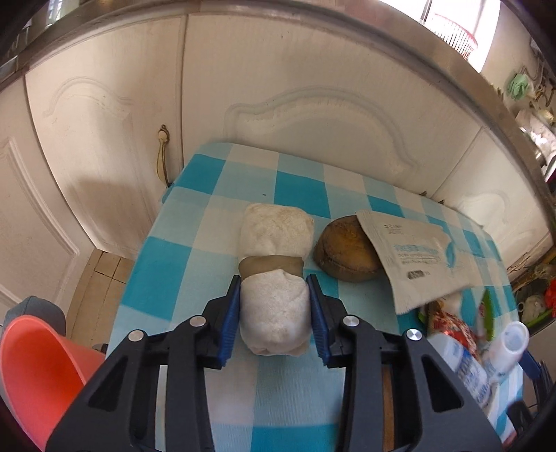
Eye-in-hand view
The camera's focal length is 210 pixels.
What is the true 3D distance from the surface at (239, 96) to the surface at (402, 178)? 25.1 cm
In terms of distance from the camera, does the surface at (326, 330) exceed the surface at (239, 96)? No
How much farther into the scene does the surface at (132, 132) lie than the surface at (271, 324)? 15.1 cm
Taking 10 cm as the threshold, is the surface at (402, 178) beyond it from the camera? Yes
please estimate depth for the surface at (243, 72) 18.4 cm
